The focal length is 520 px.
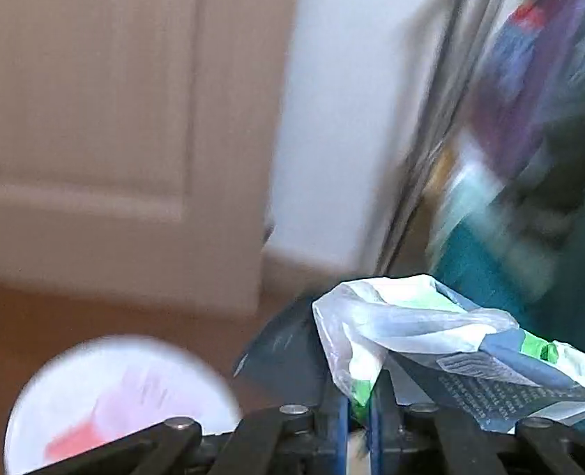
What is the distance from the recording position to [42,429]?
0.512 meters

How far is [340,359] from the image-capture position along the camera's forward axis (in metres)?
0.134

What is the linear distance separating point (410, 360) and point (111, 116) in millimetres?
688

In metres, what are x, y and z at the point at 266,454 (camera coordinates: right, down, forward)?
(-0.005, 0.036, 0.083)

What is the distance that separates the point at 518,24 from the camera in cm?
54.1

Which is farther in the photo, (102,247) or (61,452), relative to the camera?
(102,247)

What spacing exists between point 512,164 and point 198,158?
0.436 m

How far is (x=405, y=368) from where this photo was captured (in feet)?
0.432

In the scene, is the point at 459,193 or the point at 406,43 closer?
the point at 459,193

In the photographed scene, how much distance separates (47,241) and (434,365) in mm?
857

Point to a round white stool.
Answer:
(111, 415)

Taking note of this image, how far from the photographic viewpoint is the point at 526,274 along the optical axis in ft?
1.573

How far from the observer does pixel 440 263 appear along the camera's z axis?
51.9cm

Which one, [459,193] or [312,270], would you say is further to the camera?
[312,270]

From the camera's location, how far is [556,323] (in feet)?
1.266

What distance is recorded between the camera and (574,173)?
493mm

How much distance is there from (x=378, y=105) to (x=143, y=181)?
0.372 m

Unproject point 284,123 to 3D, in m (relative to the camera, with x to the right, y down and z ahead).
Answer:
(-0.014, -0.181, 0.816)

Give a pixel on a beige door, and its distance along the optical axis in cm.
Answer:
[70, 24], 63.3 cm
